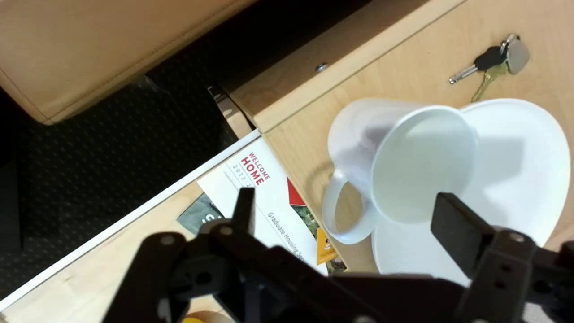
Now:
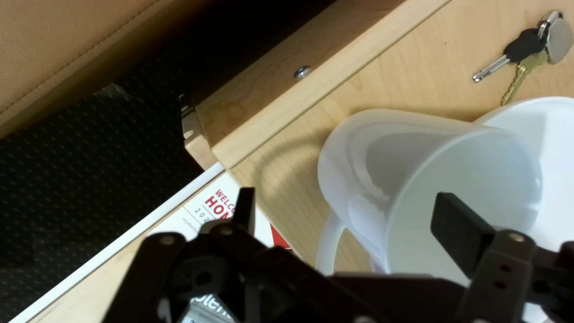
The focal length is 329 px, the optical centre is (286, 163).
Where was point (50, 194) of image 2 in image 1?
[79, 172]
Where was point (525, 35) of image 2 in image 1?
[491, 51]
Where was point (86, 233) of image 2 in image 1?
[107, 210]
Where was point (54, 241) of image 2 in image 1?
[78, 215]
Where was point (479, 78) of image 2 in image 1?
[453, 81]
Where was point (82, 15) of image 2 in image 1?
[171, 16]
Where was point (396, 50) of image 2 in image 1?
[391, 55]
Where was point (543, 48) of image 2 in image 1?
[504, 61]
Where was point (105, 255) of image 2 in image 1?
[164, 195]
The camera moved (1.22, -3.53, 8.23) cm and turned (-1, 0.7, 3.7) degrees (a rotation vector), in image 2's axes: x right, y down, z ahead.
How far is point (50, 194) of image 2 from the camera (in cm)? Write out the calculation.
In image 1: (79, 172)
Lens distortion: small
With the camera's turn undone = (79, 172) rotated by (1, -0.7, -3.7) degrees = (74, 180)
Shift in x = 74 − 50 = 24 px
Pixels from centre = 74 − 286 = -212 px
Depth = (focal length × move right − pixels from centre × move ahead) / shift = (329 × 1.22 − (-212) × 8.23) / 24 = (401.38 − (-1744.76)) / 24 = 2146.14 / 24 = 89.4 cm
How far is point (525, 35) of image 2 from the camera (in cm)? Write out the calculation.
In image 1: (491, 51)
Lens distortion: small
With the camera's turn undone = (491, 51) rotated by (1, -0.7, -3.7) degrees = (479, 33)
Shift in x = 479 − 525 = -46 px
Pixels from centre = 479 − 286 = 193 px
Depth = (focal length × move right − pixels from centre × move ahead) / shift = (329 × 1.22 − 193 × 8.23) / (-46) = (401.38 − 1588.39) / (-46) = -1187.01 / (-46) = 25.8 cm
